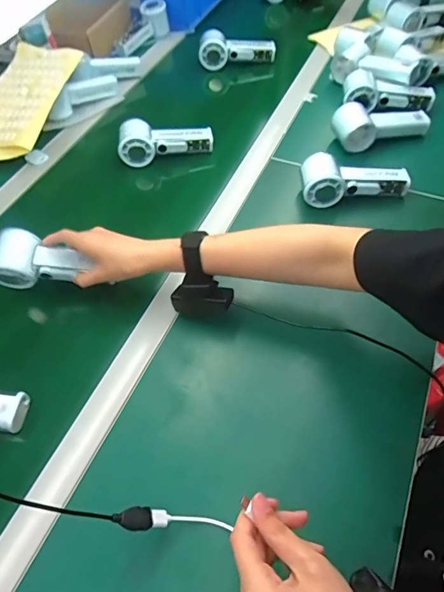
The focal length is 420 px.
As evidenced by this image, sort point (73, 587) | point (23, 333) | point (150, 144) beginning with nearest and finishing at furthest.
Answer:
1. point (73, 587)
2. point (23, 333)
3. point (150, 144)

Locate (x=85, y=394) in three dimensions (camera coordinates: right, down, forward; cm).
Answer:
(-19.7, 14.3, 61.4)

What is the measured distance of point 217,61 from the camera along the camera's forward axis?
90.8 centimetres

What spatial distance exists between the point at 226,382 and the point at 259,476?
0.101 meters

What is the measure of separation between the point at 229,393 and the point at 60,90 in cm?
64.6

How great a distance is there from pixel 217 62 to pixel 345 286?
690 millimetres

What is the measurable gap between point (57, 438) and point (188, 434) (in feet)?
0.848

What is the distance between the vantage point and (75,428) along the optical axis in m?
0.456

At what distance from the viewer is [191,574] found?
0.398 m

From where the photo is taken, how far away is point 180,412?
463mm

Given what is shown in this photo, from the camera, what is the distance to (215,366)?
481mm

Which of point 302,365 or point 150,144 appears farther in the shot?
point 150,144

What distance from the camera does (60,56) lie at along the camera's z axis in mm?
803

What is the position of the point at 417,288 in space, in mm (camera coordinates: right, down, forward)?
(161, -6, 350)

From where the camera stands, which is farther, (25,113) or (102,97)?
(102,97)

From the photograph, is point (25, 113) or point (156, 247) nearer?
point (156, 247)

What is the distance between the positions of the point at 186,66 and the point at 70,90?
0.452 meters

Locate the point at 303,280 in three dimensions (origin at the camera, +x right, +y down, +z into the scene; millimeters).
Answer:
(88, -17, 456)

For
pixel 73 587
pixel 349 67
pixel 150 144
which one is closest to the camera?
pixel 73 587

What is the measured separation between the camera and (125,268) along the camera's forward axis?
0.493 m

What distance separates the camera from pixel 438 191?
76.5cm

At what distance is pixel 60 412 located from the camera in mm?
609

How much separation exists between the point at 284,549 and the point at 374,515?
163 mm
